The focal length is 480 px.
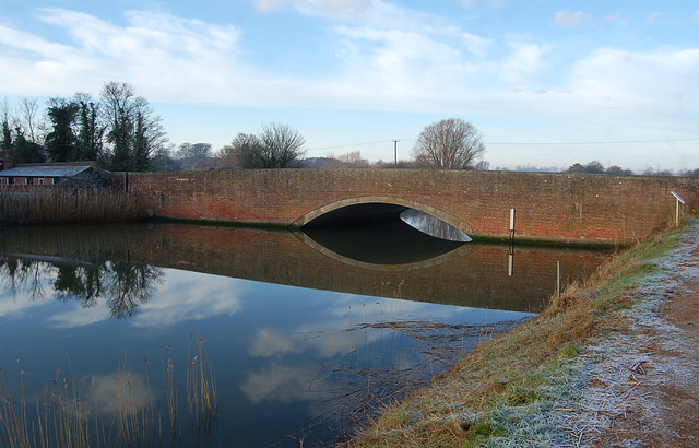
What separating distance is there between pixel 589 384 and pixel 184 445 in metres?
2.89

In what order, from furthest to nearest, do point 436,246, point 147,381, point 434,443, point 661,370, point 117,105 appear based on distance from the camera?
point 117,105
point 436,246
point 147,381
point 661,370
point 434,443

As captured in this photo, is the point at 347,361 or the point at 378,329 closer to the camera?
the point at 347,361

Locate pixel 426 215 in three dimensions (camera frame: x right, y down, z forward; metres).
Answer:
(4.73, -0.50, 29.45)

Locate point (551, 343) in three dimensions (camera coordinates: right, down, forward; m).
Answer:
(1.66, 0.98, 3.94)

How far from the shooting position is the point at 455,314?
703 cm

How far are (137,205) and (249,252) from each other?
33.1ft

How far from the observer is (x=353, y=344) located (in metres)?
5.68

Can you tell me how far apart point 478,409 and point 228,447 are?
1.92 m

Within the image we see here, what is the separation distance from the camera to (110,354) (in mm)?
5449

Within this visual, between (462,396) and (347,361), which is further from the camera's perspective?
(347,361)

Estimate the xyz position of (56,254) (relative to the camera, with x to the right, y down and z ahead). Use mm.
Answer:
(-7417, 760, 12117)

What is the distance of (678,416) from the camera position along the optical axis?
8.04 feet

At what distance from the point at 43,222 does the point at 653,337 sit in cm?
1937

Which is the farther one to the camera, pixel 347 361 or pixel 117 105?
pixel 117 105

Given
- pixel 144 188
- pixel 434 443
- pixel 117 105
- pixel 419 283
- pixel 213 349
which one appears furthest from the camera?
pixel 117 105

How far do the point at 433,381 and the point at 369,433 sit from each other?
4.11 ft

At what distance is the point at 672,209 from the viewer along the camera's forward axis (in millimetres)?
12891

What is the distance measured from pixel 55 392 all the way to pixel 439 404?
11.5ft

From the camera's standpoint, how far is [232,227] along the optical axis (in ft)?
61.7

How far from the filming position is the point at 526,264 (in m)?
11.2

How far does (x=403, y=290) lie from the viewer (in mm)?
8641

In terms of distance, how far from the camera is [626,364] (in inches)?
126
